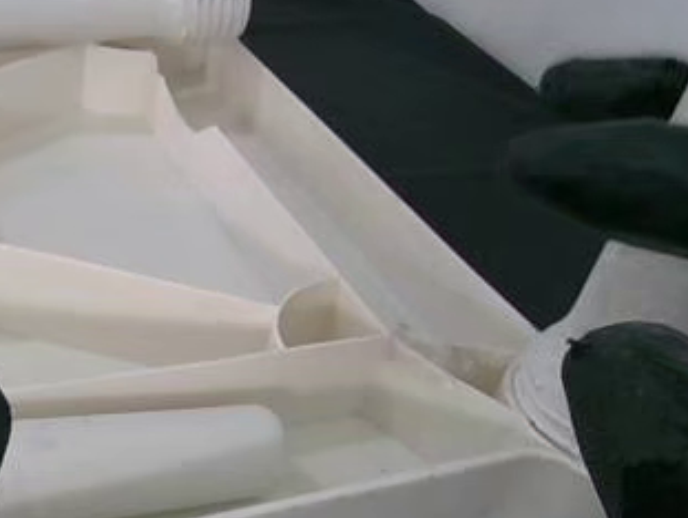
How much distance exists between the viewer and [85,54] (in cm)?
40.4

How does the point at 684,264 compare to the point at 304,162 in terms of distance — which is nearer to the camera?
the point at 684,264

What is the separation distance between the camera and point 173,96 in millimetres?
425

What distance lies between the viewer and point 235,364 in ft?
0.821

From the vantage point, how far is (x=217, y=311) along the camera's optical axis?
0.271 meters

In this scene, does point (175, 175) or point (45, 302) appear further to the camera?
point (175, 175)

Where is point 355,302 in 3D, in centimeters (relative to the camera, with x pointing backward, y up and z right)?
(-28.8, -1.4, 0.3)

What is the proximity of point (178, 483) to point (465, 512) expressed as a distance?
80 millimetres

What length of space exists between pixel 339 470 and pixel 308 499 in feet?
0.149

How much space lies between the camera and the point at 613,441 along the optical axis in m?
0.092

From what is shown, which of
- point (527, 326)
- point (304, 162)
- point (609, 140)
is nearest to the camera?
point (609, 140)

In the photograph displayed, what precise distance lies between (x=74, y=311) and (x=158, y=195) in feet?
0.346

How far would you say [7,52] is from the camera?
0.383 meters

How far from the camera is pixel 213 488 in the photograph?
0.229 metres

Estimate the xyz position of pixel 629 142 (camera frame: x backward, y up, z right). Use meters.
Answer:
(-0.222, 0.027, 0.066)

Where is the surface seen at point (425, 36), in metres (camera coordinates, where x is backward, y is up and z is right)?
(-0.645, 0.155, 0.055)

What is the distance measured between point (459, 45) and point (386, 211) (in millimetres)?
337

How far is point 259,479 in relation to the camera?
0.237 metres

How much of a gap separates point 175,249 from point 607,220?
0.164 m

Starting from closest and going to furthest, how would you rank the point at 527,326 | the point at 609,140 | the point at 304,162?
the point at 609,140 → the point at 527,326 → the point at 304,162

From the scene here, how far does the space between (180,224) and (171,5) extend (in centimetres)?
11.9

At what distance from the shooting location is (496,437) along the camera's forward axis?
0.258 m

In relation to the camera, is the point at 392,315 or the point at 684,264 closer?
the point at 684,264
